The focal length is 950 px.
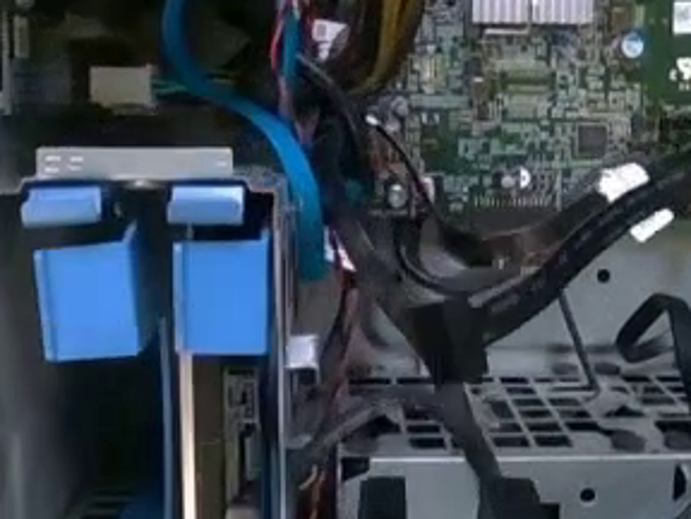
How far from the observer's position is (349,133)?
272 millimetres

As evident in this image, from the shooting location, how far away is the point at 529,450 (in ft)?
0.956

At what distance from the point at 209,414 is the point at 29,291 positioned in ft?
0.216

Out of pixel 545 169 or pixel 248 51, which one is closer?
pixel 248 51

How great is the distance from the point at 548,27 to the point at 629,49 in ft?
0.099

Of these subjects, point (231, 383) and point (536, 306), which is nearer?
point (536, 306)

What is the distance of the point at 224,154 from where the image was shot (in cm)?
21.3

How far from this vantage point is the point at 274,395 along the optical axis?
0.233 m

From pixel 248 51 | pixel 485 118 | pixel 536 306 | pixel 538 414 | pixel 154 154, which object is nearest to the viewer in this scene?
pixel 536 306

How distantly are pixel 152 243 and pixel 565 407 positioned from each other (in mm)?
166

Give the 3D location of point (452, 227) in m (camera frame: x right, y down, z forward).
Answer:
(0.040, -0.012, 0.353)

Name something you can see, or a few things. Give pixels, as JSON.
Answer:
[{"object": "black disk wire", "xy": [445, 335]}]

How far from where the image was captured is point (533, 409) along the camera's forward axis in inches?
12.83

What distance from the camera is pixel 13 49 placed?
22.4cm

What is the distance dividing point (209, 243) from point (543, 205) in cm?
17.0

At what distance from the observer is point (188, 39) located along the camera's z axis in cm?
27.8

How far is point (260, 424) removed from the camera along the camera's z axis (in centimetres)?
23.0

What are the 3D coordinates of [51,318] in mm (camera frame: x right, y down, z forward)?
(-66, 13, 216)
